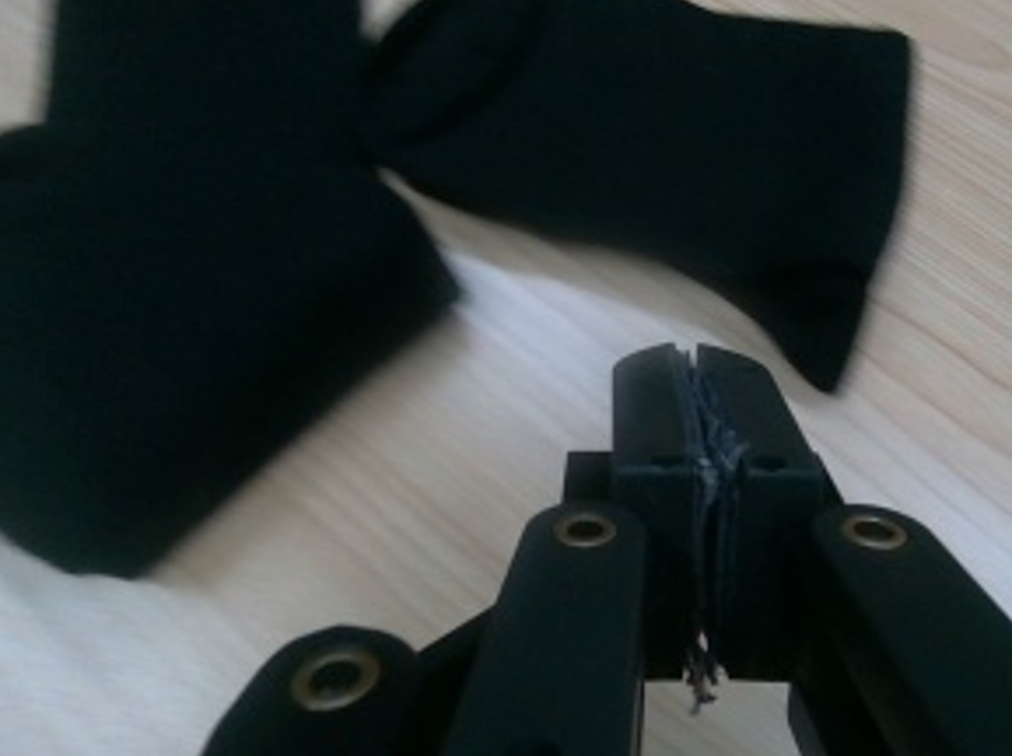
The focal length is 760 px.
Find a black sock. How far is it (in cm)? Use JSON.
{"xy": [656, 127], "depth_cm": 18.8}
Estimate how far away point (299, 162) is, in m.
0.172
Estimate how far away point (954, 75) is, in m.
0.211
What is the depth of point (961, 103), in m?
0.207
